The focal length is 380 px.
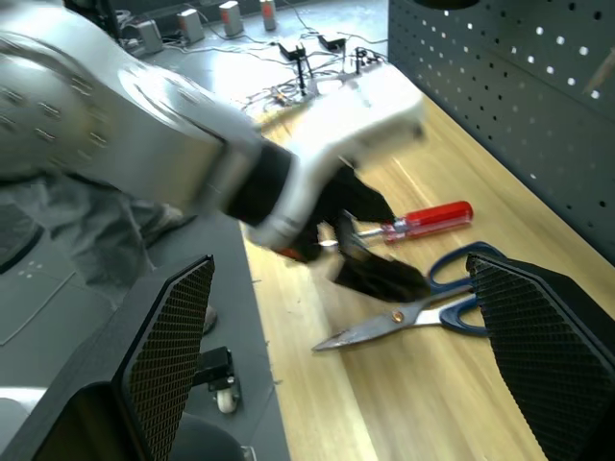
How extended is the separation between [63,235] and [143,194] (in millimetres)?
825

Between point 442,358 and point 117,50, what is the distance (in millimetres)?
276

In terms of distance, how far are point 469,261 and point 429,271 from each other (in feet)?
0.762

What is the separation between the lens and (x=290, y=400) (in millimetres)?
271

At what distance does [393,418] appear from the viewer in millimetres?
255

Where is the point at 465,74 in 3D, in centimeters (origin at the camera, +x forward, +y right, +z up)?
(42.1, 18.2, 17.4)

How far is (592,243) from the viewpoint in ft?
1.042

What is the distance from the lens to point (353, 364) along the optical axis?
0.283 metres

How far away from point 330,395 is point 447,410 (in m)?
0.080

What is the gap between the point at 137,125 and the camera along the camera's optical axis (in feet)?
0.513

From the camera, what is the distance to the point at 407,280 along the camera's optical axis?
24.5cm

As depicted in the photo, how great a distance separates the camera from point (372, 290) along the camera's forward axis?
244 millimetres

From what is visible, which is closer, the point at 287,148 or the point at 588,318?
the point at 588,318

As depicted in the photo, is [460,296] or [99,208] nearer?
[460,296]

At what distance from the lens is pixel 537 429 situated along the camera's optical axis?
75 millimetres

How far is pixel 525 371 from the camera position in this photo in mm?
79

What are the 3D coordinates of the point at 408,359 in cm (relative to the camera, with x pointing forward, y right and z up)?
(28.0, 7.9, -9.6)

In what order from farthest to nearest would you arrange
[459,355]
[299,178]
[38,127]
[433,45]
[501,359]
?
[433,45] → [459,355] → [299,178] → [38,127] → [501,359]

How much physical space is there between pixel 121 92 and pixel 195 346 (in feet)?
0.374

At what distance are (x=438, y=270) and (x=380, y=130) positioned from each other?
18.6cm

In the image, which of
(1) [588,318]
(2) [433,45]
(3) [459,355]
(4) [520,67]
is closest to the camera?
(1) [588,318]

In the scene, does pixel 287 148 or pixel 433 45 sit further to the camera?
pixel 433 45

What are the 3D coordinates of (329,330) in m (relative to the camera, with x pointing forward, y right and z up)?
(0.302, 0.021, -0.080)
